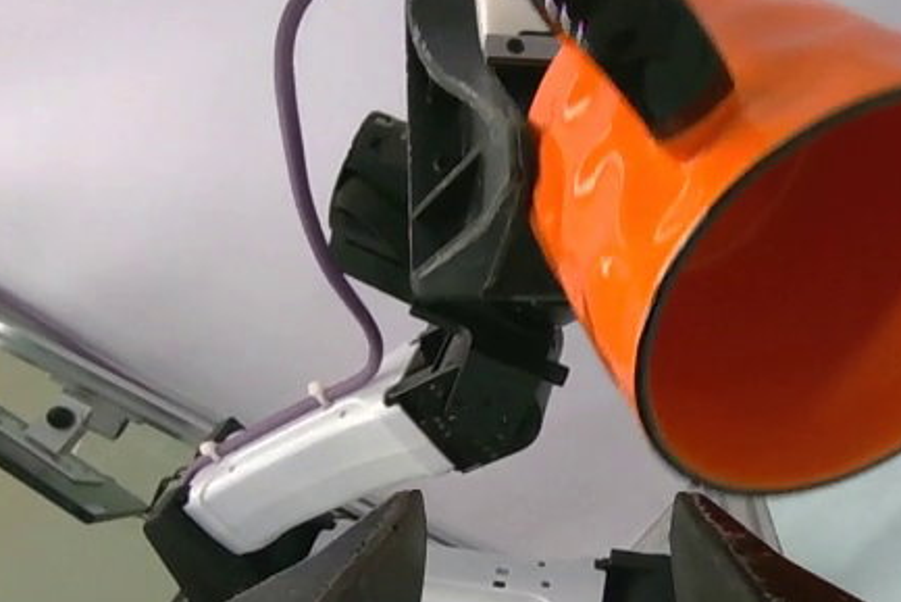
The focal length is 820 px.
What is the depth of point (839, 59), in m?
0.12
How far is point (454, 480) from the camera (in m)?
0.85
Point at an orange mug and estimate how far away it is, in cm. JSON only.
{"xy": [802, 217], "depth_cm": 19.6}
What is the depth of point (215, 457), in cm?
49.5
